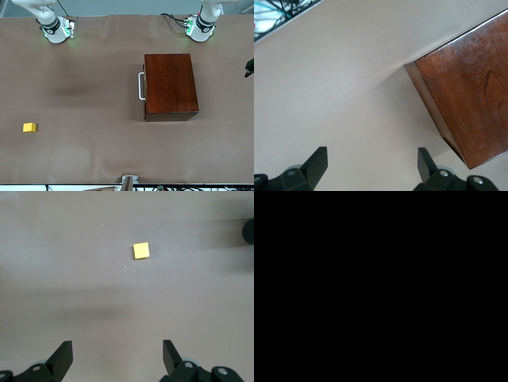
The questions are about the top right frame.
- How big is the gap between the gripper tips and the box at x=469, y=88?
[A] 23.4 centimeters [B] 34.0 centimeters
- B
